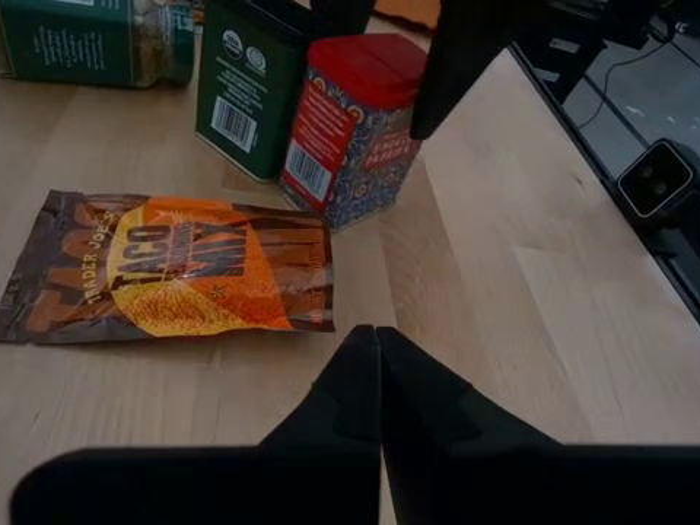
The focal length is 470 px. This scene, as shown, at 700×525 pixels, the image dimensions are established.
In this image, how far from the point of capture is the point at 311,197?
23.7 cm

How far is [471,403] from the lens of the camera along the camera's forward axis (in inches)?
2.75

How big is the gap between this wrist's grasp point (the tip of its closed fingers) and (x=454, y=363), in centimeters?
11.4

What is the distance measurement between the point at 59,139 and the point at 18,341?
119 mm

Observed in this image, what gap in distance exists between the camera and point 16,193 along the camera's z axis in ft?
0.66

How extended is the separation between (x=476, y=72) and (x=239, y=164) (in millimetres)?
129

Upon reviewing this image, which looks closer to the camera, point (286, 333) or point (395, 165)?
point (286, 333)

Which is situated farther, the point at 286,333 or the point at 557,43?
the point at 557,43

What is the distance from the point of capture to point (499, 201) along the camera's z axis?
1.036 feet

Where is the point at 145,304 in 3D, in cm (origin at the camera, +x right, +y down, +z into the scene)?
(-7.8, 1.6, 17.6)

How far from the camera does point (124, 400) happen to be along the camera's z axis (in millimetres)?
158

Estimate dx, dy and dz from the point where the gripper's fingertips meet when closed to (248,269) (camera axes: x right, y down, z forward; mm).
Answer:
(-47, -17, 79)

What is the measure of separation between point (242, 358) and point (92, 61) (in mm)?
193

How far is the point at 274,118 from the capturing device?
0.751ft

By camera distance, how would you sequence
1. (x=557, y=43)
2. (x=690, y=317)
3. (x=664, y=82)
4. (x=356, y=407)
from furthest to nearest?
(x=664, y=82) > (x=557, y=43) > (x=690, y=317) > (x=356, y=407)

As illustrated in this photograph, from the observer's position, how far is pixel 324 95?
0.21 metres

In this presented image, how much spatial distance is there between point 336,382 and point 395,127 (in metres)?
0.16

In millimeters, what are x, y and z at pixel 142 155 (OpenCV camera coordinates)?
(-108, -56, 243)

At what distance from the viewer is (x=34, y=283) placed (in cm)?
17.5

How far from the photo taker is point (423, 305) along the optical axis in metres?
0.23

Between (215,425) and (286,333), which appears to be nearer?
(215,425)

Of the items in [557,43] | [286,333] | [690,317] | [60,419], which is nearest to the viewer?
[60,419]

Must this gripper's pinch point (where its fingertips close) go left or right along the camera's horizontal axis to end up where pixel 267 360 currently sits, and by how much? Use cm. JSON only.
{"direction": "left", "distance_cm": 3.9}

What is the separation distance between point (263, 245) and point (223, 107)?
90 millimetres

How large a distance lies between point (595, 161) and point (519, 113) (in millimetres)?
77

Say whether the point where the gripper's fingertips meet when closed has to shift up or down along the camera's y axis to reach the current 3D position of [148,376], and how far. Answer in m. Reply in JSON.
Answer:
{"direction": "down", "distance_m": 0.021}

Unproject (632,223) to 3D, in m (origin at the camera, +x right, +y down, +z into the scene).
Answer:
(0.204, -0.028, 0.346)
